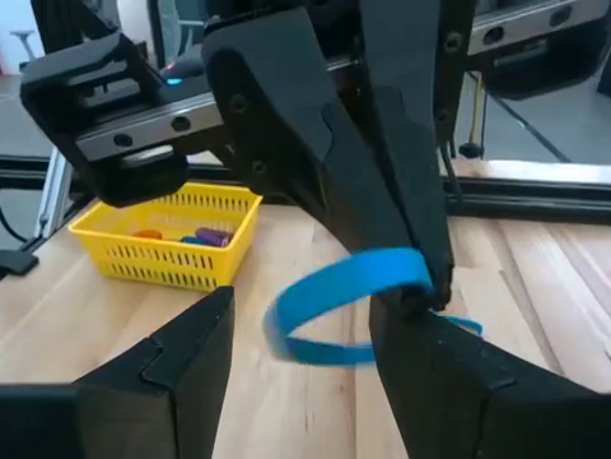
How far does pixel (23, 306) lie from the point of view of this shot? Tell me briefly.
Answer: It's about 33.9 cm away.
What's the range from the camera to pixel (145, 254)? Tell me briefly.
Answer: 34.7 cm.
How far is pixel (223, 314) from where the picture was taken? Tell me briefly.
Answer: It's roughly 8.4 cm from the lens.
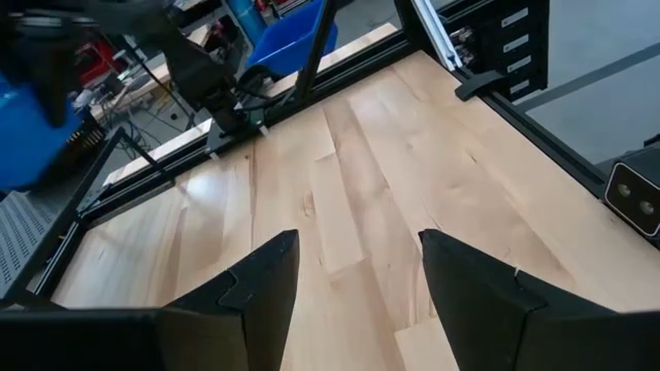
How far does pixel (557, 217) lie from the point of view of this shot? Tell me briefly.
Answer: It's about 27.4 cm away.
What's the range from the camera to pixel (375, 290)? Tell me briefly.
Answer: 30.3 cm.
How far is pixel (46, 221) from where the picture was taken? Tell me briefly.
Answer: It's roughly 38.9 cm from the lens.
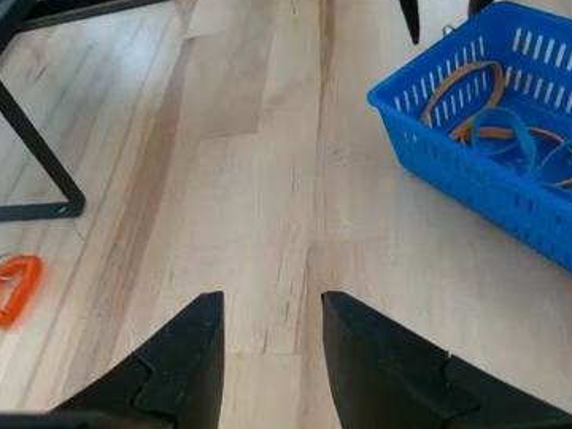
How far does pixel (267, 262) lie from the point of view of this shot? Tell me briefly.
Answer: It's about 31.2 cm away.
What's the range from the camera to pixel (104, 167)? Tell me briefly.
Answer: 40.6 cm.
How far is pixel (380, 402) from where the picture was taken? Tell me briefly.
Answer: It's roughly 7.8 cm from the lens.
